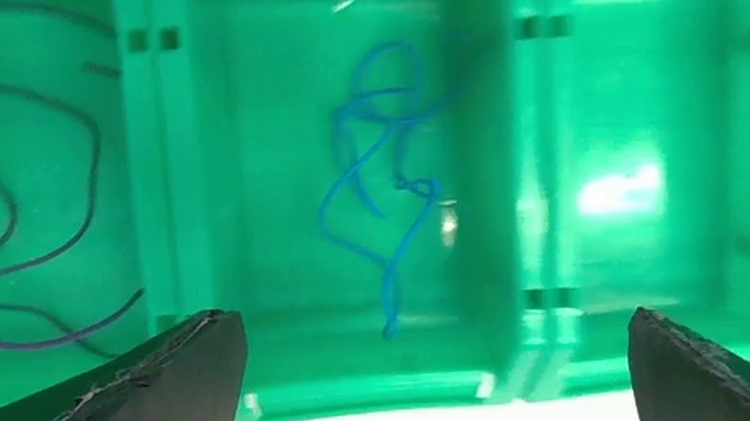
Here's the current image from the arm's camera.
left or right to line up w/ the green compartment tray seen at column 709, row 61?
Right.
